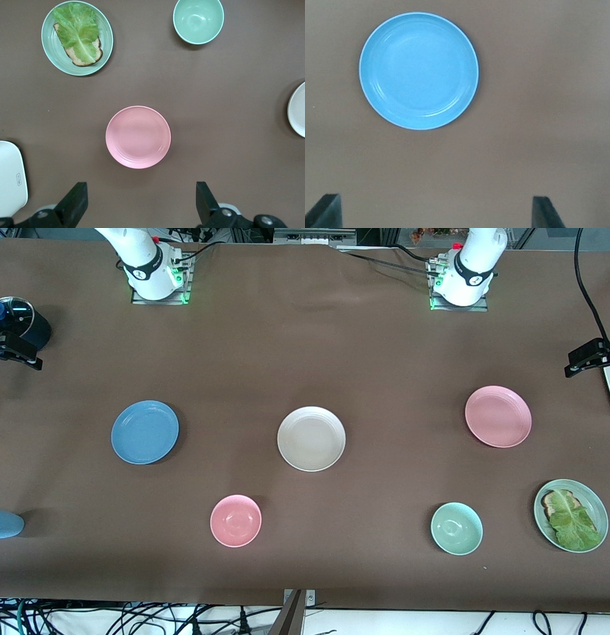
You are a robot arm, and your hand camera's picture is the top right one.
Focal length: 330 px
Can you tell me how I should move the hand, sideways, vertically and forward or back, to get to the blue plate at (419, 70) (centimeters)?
Head 5.8 centimetres to the left, 4.1 centimetres up and 40.4 centimetres forward.
